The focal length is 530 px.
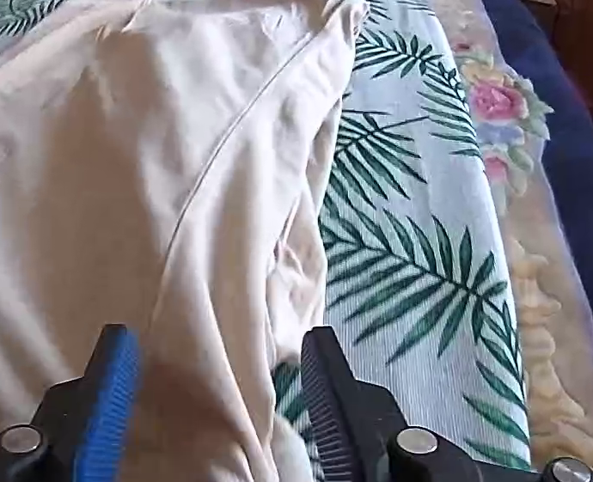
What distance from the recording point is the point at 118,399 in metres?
0.094

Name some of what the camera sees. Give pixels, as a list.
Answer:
- garment (92, 222)

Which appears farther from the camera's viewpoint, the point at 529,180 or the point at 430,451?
the point at 529,180

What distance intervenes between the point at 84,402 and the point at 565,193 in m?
0.708

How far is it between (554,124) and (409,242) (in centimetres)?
69.9

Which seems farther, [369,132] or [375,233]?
[369,132]

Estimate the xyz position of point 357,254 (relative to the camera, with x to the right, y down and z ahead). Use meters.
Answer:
(0.024, 0.006, 0.214)

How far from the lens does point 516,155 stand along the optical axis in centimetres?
73.0

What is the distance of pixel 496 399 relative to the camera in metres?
0.172

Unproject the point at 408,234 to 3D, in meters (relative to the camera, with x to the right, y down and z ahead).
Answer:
(0.047, -0.002, 0.225)

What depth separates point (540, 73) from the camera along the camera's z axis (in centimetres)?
97.1

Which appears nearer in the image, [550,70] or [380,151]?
[380,151]

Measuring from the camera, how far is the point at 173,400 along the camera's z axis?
13.5cm

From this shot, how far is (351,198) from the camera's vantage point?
0.776ft

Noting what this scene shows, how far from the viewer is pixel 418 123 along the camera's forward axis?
11.15 inches

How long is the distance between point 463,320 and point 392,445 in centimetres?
12.7

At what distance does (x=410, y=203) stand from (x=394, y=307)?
5.9cm

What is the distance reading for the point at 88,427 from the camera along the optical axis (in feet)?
0.260
